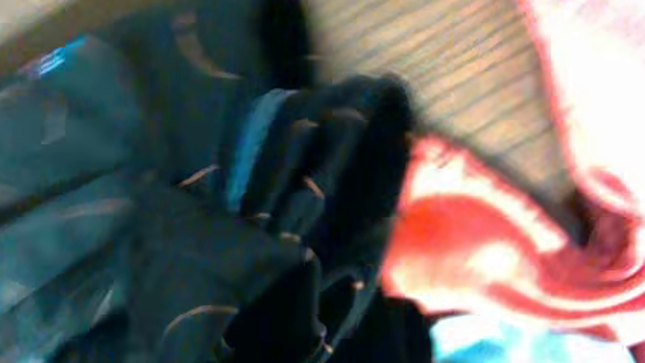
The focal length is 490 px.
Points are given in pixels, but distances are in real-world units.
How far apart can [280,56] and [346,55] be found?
24 millimetres

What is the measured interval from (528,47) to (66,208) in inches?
6.04

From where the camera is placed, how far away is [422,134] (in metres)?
0.173

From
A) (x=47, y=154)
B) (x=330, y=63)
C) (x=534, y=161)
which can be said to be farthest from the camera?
(x=534, y=161)

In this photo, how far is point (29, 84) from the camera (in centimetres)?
13.5

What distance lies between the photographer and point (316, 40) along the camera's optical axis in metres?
0.154

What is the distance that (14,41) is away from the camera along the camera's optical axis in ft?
0.450

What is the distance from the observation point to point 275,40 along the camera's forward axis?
5.70 inches

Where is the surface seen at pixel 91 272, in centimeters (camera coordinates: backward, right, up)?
(-14.2, -7.1, -2.8)

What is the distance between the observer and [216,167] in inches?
5.65

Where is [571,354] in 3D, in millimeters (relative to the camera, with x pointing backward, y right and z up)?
(-175, 82, -58)

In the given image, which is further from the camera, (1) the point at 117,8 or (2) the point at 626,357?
(2) the point at 626,357

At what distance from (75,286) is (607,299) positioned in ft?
0.563

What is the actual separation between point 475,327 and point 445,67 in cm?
8.8

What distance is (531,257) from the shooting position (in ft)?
0.581

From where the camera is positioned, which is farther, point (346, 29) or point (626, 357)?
point (626, 357)

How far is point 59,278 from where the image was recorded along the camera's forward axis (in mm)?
142

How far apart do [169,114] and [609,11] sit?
0.124 m

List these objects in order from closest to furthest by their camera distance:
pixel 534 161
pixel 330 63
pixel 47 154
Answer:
pixel 47 154
pixel 330 63
pixel 534 161

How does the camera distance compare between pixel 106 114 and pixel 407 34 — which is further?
pixel 407 34

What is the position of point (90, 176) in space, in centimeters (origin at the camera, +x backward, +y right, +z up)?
(-14.1, -7.0, 0.1)

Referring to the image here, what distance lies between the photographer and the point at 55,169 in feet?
0.454
